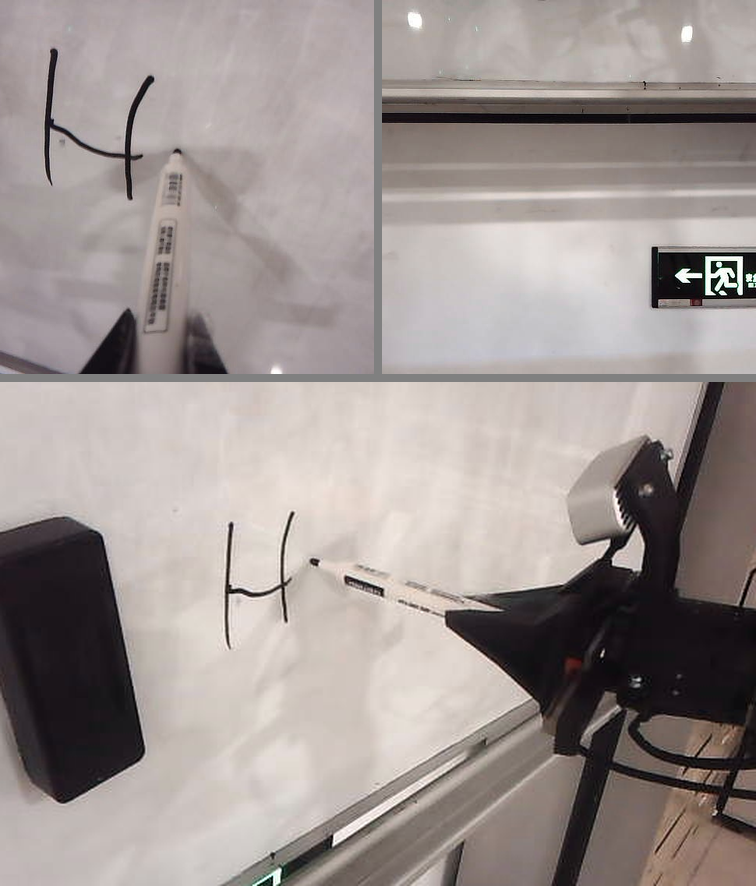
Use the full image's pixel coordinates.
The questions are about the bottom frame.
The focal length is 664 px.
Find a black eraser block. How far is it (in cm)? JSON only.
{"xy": [52, 656], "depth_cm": 28.2}
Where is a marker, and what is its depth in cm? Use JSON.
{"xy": [384, 582], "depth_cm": 40.9}
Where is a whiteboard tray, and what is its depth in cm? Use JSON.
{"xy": [436, 818], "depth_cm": 65.9}
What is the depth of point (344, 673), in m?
0.505
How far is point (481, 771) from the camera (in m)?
0.751
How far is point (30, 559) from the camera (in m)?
0.260
